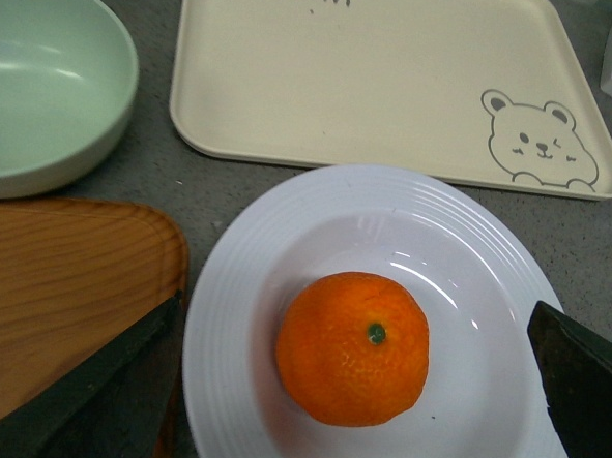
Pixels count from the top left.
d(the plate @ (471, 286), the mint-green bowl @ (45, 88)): 29.1 centimeters
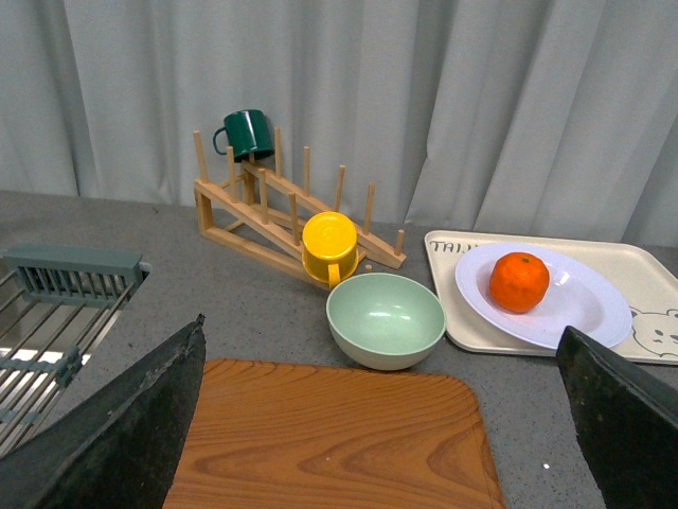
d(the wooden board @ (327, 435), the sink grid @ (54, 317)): 47.2 centimeters
